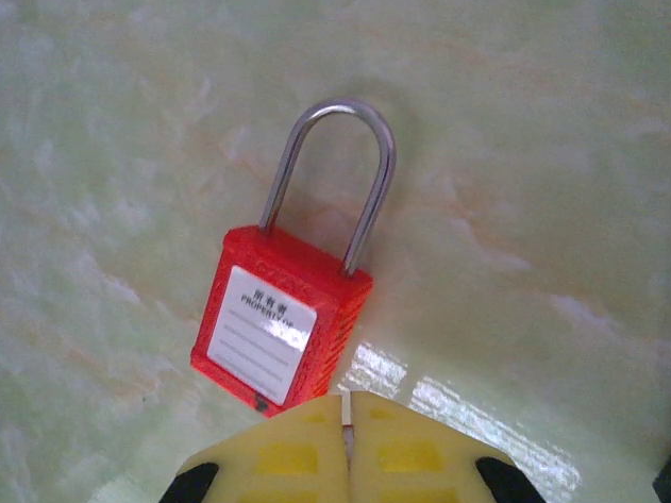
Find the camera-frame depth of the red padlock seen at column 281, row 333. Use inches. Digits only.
4.3
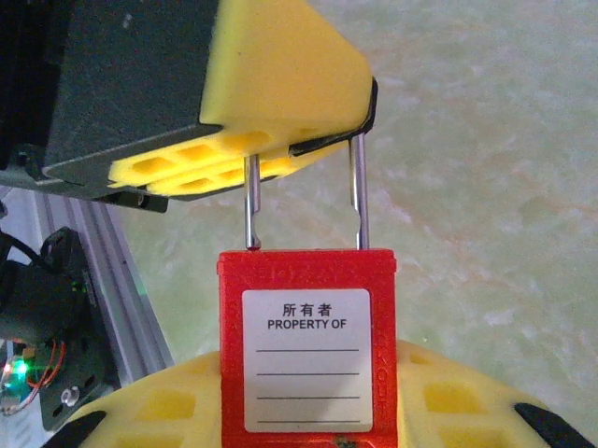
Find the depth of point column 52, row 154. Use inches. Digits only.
2.8
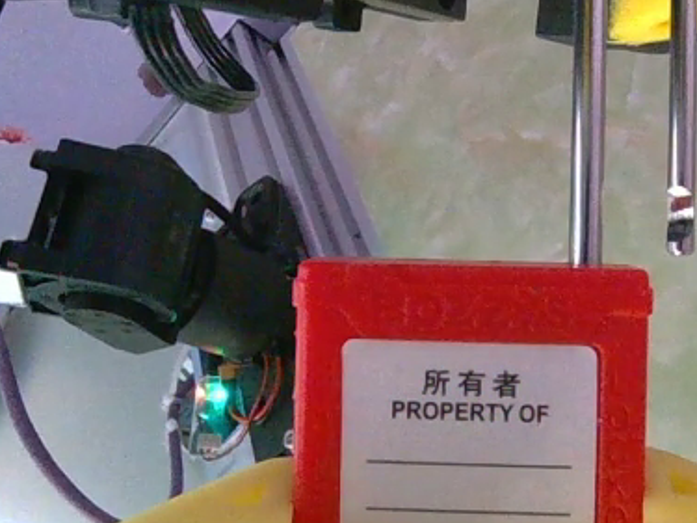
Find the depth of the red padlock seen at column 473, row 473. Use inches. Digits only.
3.0
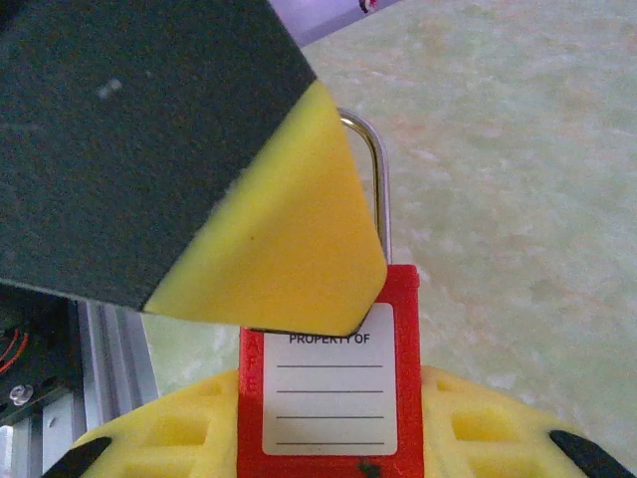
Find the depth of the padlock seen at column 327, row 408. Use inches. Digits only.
3.0
